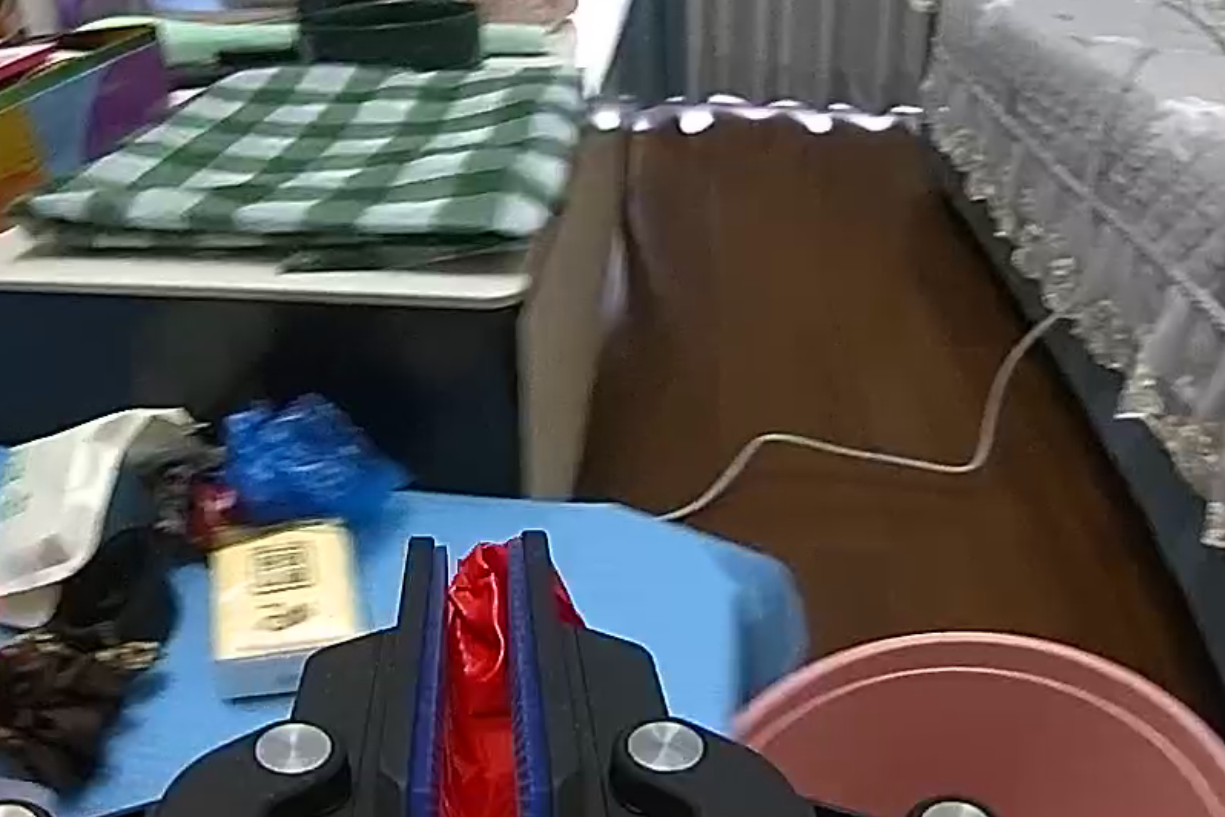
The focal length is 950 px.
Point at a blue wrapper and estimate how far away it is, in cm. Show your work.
Position in the image: (307, 463)
Edges: (223, 455), (402, 468)
Span in pixels = sqrt((402 - 223)**2 + (468 - 455)**2) = 179 px
Real span ~ 7.3 cm
Distance from the camera = focal length * real span / span in pixels = 950 * 7.3 / 179 = 38.7 cm
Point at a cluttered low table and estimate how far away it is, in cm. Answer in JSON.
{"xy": [169, 255], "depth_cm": 41.9}
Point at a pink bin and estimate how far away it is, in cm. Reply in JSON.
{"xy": [1059, 808], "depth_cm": 33.7}
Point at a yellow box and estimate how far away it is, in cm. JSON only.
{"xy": [284, 601], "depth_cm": 32.7}
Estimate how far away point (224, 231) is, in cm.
40.6
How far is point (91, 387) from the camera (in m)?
0.434
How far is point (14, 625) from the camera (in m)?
0.348
